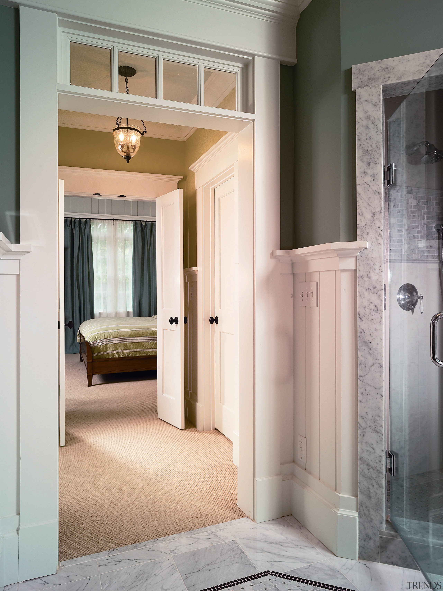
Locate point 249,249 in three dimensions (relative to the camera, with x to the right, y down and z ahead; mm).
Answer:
(150, -250, 2213)

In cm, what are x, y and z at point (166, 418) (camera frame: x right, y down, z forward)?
(-52, 116, 385)

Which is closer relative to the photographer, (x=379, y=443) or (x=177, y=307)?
(x=379, y=443)

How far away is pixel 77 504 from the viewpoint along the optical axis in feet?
7.75

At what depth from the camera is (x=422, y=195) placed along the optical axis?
1.50 meters

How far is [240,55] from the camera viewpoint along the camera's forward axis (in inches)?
84.5

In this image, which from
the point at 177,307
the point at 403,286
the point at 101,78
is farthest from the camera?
the point at 177,307

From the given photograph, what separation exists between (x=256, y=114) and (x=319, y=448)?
1757 mm

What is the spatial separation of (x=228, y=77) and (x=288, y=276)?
112 centimetres

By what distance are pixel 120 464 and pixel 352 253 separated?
7.27 feet

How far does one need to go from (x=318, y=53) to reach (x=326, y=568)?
2417 millimetres

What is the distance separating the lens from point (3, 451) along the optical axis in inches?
69.4

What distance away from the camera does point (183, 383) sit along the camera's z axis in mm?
3611

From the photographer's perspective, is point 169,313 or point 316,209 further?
point 169,313

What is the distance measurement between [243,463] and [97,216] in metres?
7.13

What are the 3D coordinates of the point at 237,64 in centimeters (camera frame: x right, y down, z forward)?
(8, -125, 221)

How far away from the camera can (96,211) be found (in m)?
8.38

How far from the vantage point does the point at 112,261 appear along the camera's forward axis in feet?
28.0

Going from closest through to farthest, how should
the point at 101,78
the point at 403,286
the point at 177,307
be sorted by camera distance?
the point at 403,286 < the point at 101,78 < the point at 177,307

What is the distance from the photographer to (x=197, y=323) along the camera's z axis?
379 centimetres

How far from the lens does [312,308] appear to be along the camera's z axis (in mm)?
2090

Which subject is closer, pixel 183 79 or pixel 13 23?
pixel 13 23

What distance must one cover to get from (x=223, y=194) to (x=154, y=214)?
566cm
